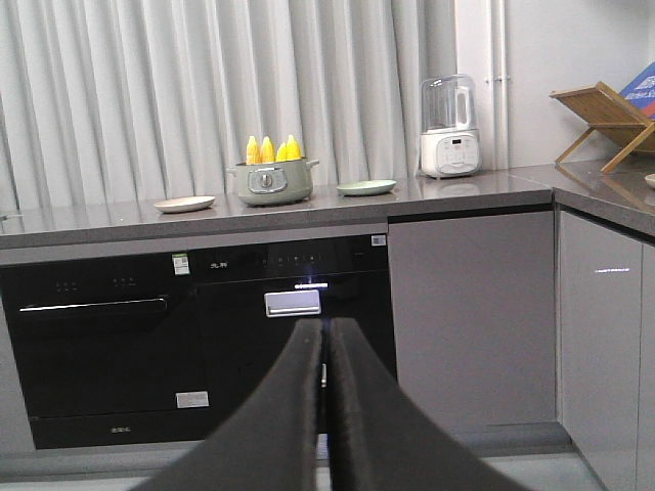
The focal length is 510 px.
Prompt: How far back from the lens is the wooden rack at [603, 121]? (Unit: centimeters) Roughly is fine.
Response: The camera is 173 cm from the wooden rack at [603, 121].

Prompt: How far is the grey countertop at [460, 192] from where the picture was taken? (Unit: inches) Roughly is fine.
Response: That's 58 in.

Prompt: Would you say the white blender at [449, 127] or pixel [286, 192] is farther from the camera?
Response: The white blender at [449, 127], it's more distant.

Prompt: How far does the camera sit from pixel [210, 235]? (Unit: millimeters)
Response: Its depth is about 1480 mm.

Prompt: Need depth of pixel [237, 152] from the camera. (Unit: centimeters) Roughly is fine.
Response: I'd estimate 204 cm.

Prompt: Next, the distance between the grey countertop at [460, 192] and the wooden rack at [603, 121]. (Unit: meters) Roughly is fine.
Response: Roughly 0.66 m.

